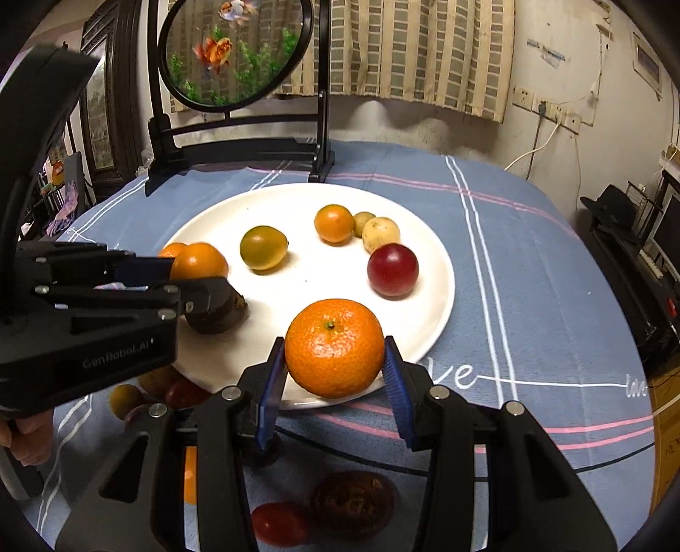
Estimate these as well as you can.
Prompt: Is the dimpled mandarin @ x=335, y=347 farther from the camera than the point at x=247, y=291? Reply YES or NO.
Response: NO

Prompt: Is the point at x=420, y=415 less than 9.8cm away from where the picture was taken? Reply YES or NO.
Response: YES

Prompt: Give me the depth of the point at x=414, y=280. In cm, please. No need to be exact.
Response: 19

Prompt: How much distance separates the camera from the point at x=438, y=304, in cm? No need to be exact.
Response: 18

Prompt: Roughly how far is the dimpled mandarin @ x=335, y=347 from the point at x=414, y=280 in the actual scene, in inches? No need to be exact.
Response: 5

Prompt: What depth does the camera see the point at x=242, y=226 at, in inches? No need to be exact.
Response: 11

